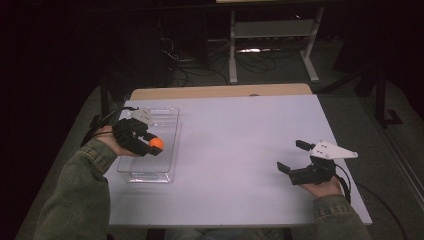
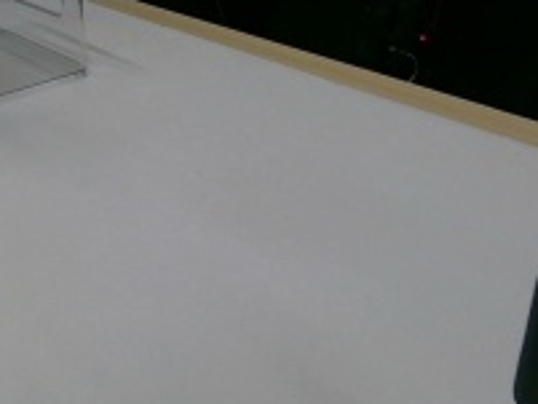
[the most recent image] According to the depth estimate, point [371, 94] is 0.46 meters from the camera.
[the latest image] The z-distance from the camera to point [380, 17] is 1.55 meters.
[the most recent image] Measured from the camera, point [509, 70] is 1.46 meters away.
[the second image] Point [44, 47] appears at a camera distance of 0.45 meters.
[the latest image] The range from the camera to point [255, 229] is 0.30 meters.
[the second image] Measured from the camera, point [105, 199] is 0.31 meters away.
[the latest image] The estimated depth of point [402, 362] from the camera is 0.23 meters.
